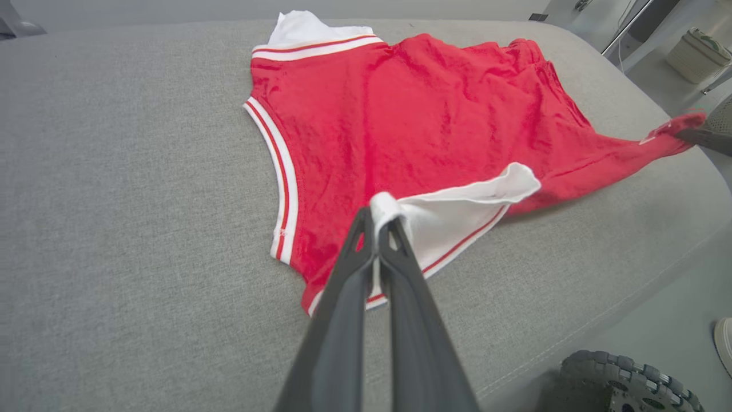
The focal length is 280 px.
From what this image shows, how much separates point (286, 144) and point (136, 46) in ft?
0.738

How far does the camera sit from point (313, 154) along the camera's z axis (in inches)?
10.16

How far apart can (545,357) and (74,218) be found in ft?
1.312

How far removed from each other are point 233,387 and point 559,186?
32.0 centimetres

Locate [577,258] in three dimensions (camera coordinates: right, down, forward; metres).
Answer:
(0.215, 0.064, 0.277)

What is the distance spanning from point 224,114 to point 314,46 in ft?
0.429

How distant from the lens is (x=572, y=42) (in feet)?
1.800

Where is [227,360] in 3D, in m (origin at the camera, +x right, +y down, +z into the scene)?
(-0.090, 0.108, 0.179)

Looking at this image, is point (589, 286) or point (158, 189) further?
point (589, 286)

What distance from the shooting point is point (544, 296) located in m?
0.253

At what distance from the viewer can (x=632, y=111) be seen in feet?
1.444

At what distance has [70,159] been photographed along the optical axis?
219 mm

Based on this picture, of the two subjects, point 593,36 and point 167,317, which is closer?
point 167,317

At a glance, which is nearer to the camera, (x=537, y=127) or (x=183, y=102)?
(x=183, y=102)

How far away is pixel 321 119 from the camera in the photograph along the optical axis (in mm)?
277

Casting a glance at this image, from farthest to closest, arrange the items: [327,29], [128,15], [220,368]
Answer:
1. [128,15]
2. [327,29]
3. [220,368]

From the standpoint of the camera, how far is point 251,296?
0.648 feet

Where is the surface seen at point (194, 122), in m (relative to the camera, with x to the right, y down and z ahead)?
(-0.158, -0.068, 0.257)

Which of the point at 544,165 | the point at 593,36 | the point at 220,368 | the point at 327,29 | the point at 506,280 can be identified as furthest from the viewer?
the point at 593,36

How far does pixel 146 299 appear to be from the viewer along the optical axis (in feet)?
0.601

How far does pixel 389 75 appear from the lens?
1.110 feet

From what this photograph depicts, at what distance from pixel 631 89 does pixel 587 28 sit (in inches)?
73.53

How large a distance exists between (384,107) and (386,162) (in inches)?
2.93
